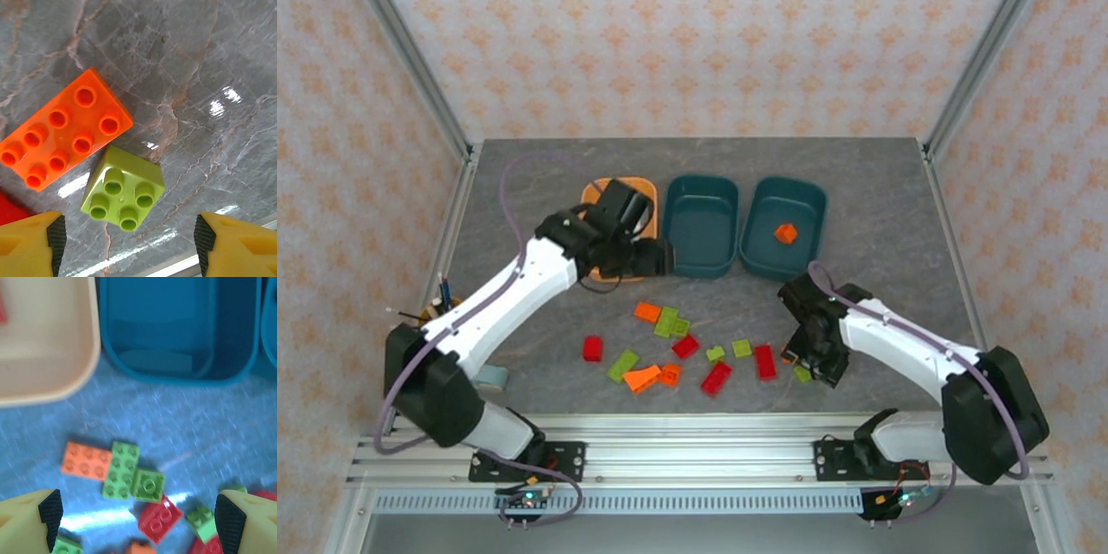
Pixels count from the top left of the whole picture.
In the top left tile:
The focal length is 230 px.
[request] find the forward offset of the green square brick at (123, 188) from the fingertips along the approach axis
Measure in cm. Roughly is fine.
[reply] Depth-wise, along the approach, the green square brick at (123, 188) lies in front of the fingers by 1 cm.
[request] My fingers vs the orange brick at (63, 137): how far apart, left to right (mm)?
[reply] With respect to the gripper tips, the lateral displacement of the orange brick at (63, 137) is 31 mm left.
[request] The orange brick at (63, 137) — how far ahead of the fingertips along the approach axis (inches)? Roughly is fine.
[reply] The approach-axis offset between the TCP and the orange brick at (63, 137) is 1 in.
